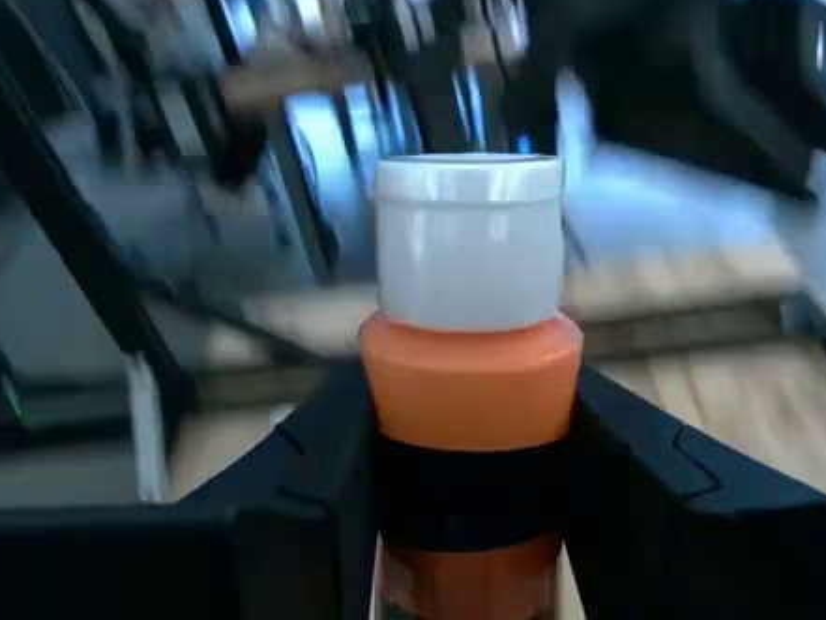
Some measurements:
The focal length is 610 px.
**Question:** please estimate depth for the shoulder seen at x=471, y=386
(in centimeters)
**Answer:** 7.6

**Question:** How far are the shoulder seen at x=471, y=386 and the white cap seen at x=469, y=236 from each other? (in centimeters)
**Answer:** 1.9

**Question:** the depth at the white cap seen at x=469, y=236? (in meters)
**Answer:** 0.077

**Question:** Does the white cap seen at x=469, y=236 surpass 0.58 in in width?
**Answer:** yes

